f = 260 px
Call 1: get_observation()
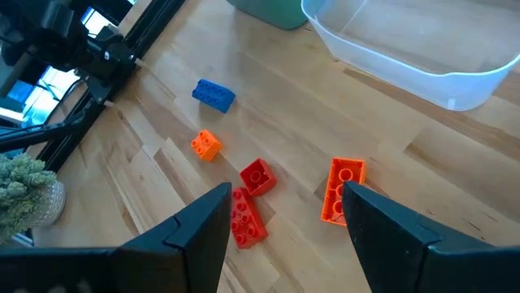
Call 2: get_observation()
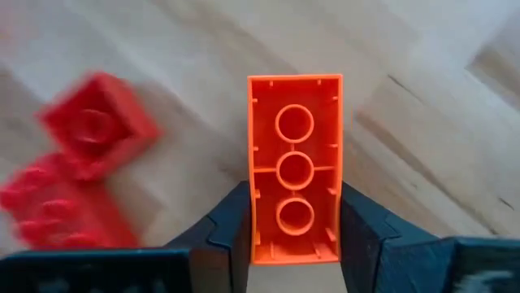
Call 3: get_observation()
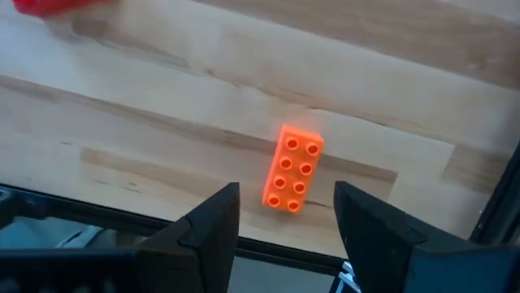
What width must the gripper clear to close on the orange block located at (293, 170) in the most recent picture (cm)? My estimate is 3.3 centimetres.
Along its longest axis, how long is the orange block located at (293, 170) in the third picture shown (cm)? I'd put the orange block located at (293, 170) in the third picture shown at 6.6 centimetres.
